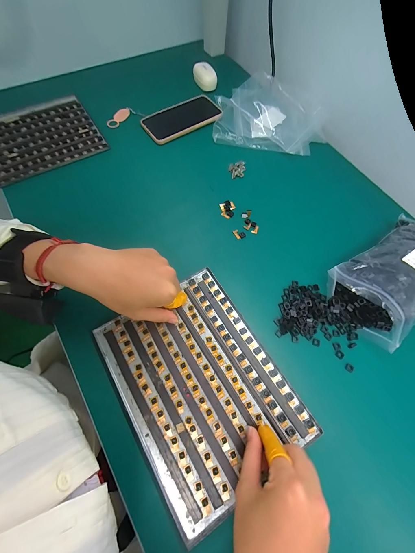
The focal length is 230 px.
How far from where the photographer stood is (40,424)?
0.196 metres

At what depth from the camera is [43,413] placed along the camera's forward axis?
205mm

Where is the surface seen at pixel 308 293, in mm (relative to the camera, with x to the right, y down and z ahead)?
(150, 26, 336)

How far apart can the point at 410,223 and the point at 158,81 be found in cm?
73.0

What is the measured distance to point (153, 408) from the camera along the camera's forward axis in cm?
27.2

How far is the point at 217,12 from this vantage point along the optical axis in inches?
20.73

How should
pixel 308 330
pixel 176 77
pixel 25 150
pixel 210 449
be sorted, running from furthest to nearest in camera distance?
pixel 176 77
pixel 25 150
pixel 308 330
pixel 210 449

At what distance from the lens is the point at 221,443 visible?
0.262 metres

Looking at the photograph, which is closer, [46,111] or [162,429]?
[162,429]

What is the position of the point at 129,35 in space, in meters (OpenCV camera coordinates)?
(-0.155, -0.482, 0.455)

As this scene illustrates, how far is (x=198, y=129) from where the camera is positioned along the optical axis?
46.5 centimetres

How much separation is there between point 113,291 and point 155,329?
10.4 centimetres

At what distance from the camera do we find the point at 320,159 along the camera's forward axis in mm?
468

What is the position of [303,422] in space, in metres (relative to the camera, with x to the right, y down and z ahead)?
(0.115, 0.175, 0.272)

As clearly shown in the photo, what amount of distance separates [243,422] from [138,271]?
0.708ft

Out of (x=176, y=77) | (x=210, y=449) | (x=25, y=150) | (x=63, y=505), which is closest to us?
(x=63, y=505)

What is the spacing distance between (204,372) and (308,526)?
159mm

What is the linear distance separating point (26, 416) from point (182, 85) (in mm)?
887

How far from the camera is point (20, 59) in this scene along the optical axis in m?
0.401

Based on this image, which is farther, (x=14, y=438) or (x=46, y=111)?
(x=46, y=111)

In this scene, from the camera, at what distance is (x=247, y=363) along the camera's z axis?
0.295 m

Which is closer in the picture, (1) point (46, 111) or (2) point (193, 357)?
(2) point (193, 357)

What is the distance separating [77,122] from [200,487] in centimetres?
62.5
